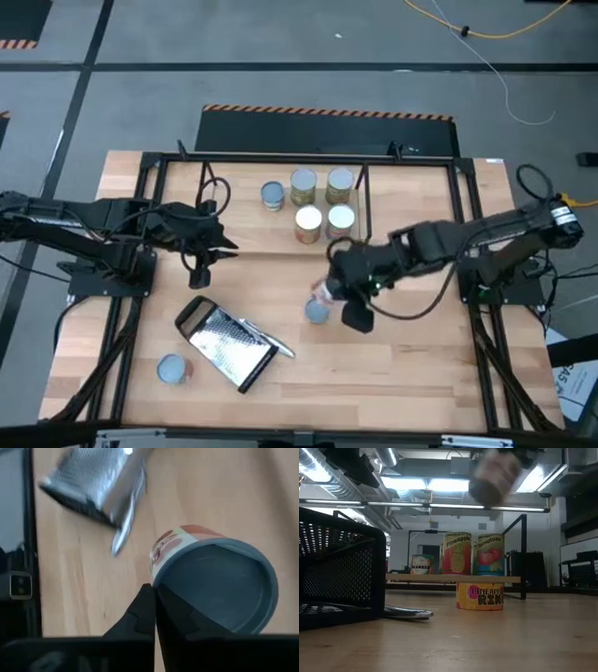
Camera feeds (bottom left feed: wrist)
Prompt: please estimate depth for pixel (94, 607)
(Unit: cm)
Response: about 33.7 cm

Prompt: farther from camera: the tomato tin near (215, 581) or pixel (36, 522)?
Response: pixel (36, 522)

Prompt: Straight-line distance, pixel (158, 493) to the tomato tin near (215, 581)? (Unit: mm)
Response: about 262 mm

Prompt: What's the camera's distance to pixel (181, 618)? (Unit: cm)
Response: about 6.9 cm

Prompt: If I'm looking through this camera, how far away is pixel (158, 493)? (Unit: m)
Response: about 0.349 m

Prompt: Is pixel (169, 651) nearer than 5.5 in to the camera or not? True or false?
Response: true

